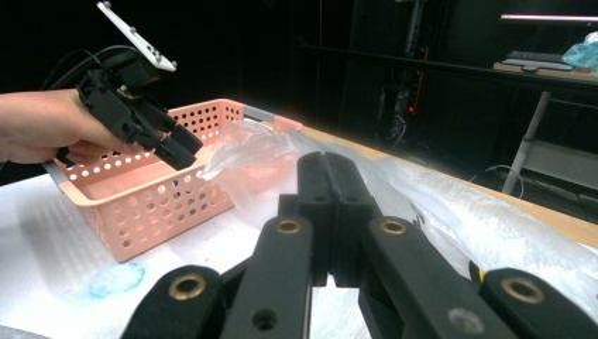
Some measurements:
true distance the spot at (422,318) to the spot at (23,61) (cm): 128
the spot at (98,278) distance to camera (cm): 30
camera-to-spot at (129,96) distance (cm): 32
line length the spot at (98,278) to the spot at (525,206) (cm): 53
